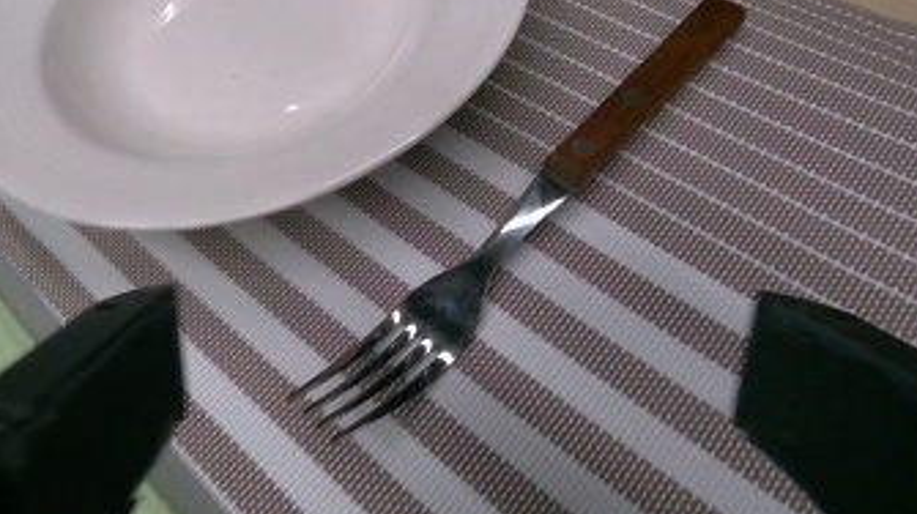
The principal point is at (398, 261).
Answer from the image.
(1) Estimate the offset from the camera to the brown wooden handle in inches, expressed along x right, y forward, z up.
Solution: (3.8, 8.0, 2.8)
